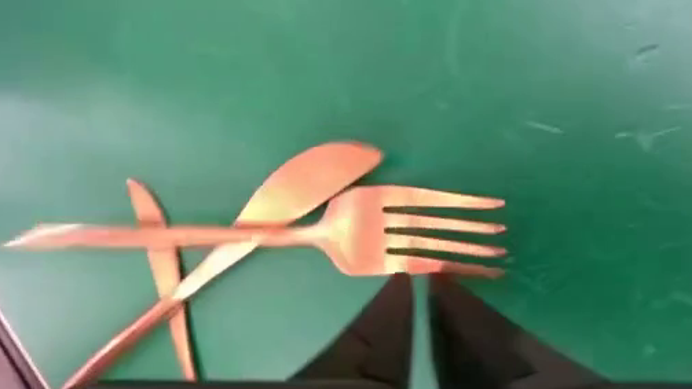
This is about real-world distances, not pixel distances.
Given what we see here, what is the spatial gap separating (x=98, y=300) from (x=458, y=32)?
180 millimetres

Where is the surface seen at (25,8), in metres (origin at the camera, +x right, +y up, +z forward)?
(-0.131, 0.076, 0.196)

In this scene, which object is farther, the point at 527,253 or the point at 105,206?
the point at 105,206

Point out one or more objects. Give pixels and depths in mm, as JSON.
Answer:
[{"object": "gold fork", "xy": [387, 230], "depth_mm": 116}, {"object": "outer tine", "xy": [462, 268], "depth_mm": 107}, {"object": "knife", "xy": [293, 186], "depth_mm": 128}]

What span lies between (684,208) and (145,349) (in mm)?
181

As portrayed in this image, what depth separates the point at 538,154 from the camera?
3.82 inches

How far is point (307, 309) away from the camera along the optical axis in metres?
0.13

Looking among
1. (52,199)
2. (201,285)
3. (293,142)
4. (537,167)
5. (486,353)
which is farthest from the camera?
(52,199)

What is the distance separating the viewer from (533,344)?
66 millimetres

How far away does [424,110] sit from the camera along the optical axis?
11.0 centimetres

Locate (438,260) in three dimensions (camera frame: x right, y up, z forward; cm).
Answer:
(2.3, -1.7, 11.0)

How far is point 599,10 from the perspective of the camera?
88 millimetres

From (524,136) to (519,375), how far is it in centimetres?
5.8

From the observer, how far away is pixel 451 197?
0.349 ft

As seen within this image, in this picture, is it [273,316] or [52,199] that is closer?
[273,316]

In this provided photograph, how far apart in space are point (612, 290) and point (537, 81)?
0.05 metres

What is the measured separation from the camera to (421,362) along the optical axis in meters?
0.12

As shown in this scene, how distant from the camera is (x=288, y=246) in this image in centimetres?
13.4
